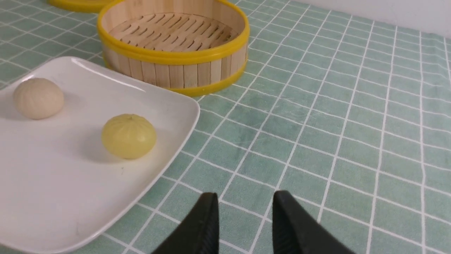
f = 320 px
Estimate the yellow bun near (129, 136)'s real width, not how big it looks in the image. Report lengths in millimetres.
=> That'd be about 56 mm.
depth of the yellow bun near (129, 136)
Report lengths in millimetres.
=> 327 mm.
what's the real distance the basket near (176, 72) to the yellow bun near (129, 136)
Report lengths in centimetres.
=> Estimated: 12.7 cm.
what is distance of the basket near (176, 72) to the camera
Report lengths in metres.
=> Its depth is about 0.417 m.
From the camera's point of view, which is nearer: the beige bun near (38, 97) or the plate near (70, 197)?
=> That would be the plate.
